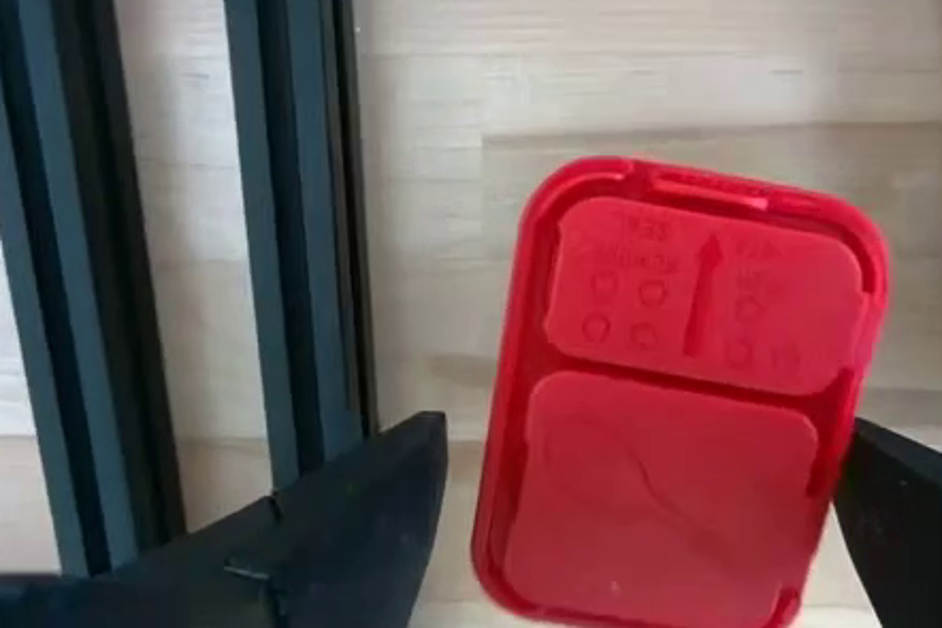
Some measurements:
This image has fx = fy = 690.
If the red flat-lidded container located at (676,401) were shoved to the right across the picture, would it head toward the edge or the middle? the edge
To group a napkin with the red flat-lidded container located at (676,401), which side of the photo, left or right, should it be placed on? right
Which half of the photo, right or left, would you crop off to keep the black frame rail located at (299,211)? right
